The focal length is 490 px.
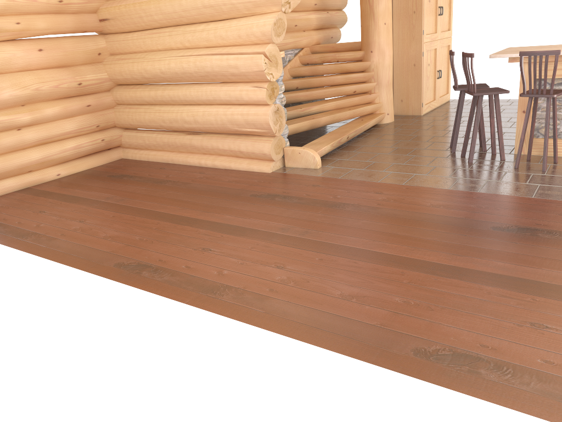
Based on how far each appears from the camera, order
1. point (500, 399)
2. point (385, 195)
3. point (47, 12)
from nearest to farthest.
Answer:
point (500, 399)
point (385, 195)
point (47, 12)

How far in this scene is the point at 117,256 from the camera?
438 centimetres

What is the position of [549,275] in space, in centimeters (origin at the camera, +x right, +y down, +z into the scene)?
(188, 45, 341)

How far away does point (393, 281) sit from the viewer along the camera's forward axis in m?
3.51

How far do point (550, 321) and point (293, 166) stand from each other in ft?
13.8

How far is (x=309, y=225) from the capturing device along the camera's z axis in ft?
15.3

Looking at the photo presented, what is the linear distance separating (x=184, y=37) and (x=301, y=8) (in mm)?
2936

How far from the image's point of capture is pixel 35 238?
16.4ft

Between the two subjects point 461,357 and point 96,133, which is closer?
point 461,357

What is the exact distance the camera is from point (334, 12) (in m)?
9.67

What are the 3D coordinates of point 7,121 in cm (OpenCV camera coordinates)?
(-369, -121, 658)

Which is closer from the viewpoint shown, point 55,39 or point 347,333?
point 347,333

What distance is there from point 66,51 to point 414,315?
21.2 feet

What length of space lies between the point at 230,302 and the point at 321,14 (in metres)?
7.38

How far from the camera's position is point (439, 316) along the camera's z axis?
3052mm

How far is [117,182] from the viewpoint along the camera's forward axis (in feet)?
22.1

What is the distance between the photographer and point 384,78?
28.7 ft

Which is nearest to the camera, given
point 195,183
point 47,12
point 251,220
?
point 251,220

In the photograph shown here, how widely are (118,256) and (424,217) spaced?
2842 mm

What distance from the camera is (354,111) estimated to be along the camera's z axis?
8.20 meters

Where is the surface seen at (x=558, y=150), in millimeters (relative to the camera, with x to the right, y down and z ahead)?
(3437, -743, 6017)

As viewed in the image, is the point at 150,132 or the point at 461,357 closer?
the point at 461,357

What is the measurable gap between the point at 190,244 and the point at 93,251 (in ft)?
3.01
